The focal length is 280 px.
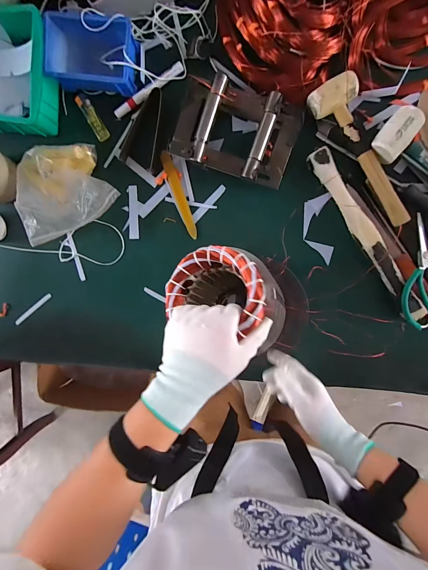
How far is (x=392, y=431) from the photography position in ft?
4.44

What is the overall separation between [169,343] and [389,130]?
18.24 inches

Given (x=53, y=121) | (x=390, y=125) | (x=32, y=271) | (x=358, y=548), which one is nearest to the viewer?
(x=358, y=548)

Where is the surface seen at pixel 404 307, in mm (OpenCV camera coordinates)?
(312, 37, 461)

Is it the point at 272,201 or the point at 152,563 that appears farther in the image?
the point at 272,201

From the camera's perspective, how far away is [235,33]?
463mm

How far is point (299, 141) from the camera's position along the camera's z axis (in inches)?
18.81

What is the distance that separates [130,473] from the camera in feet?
0.93

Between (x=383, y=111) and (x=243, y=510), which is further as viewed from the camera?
(x=383, y=111)

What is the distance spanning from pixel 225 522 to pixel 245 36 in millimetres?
653

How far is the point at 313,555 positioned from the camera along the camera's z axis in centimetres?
21.7

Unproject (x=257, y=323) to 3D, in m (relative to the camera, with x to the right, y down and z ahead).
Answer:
(0.051, 0.046, 0.332)

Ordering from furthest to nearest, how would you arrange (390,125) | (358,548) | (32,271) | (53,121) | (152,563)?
1. (32,271)
2. (53,121)
3. (390,125)
4. (358,548)
5. (152,563)

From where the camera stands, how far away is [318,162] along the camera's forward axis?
0.47 metres

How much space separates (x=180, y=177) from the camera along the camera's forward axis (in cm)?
51.8

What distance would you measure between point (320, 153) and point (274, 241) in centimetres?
15.8

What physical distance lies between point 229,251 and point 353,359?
0.36m

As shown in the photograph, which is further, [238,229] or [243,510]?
[238,229]

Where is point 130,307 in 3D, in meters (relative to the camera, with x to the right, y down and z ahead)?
(-0.165, 0.044, 0.557)

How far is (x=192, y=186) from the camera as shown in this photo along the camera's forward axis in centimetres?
51.8

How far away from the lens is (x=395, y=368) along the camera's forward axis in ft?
1.71

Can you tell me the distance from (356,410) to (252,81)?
136.0 cm

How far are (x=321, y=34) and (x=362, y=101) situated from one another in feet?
0.41
